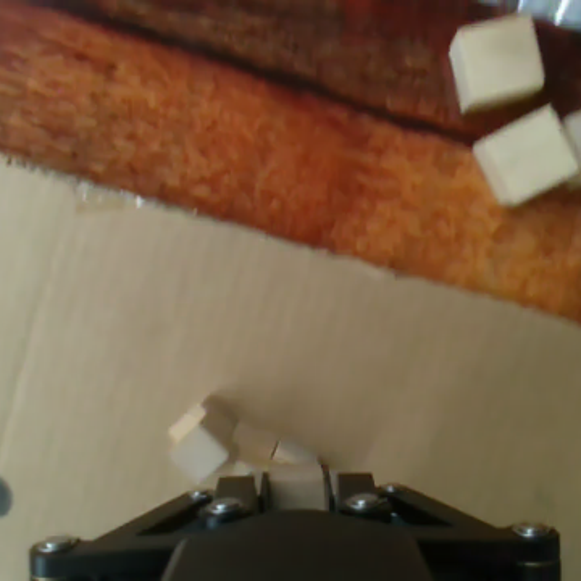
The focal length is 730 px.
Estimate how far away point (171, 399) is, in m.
0.342
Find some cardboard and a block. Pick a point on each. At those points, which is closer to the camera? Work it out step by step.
Cardboard: at (54, 321), depth ≈ 34.2 cm
Block: at (523, 154), depth ≈ 30.5 cm
Comparison: 30.5 < 34.2
Answer: block
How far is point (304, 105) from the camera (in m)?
0.336
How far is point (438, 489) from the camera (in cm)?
33.8
